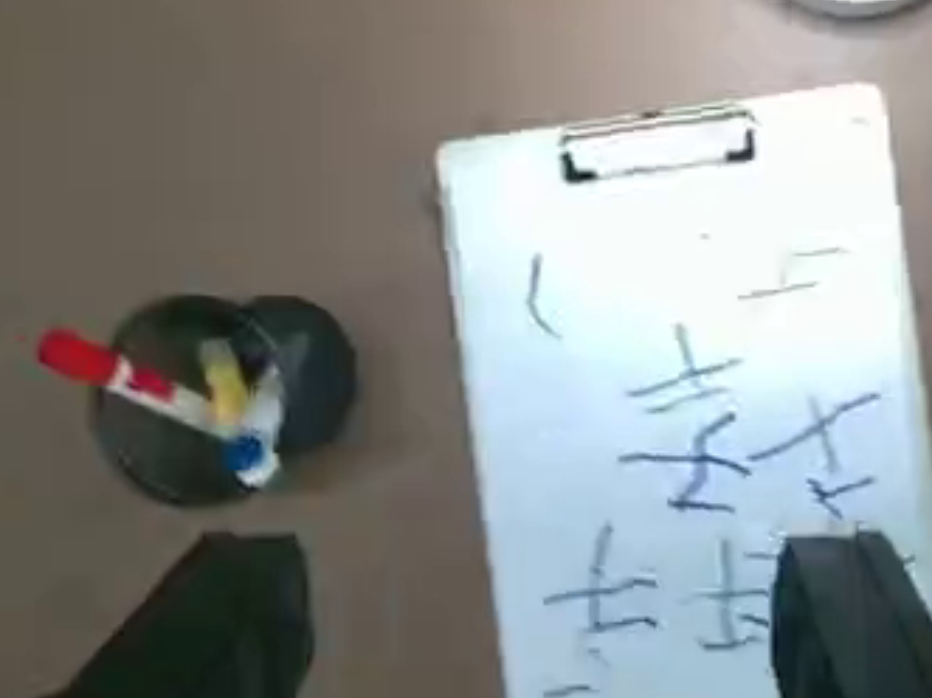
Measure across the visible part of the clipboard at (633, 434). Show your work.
True size ≈ 22.2 cm
Endpoints: (473, 457), (922, 395)
Size in the image = √((922 - 473)² + (457 - 395)²) = 453 px
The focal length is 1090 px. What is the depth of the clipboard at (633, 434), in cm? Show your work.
Depth = focal length · true size / size in the image = 1090 · 22.2 / 453 = 53.4 cm
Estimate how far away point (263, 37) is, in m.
0.558
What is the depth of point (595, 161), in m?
0.536
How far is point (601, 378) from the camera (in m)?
0.538
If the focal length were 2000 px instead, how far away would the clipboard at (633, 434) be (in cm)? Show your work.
Depth = focal length · true size / size in the image = 2000 · 22.2 / 453 = 98.0 cm
